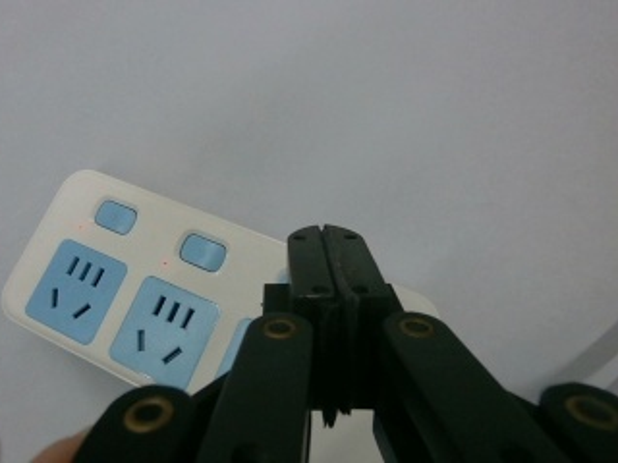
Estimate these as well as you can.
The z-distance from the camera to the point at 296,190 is 0.201 metres.
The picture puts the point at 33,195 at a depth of 0.214 metres.
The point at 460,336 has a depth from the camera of 0.176 metres.
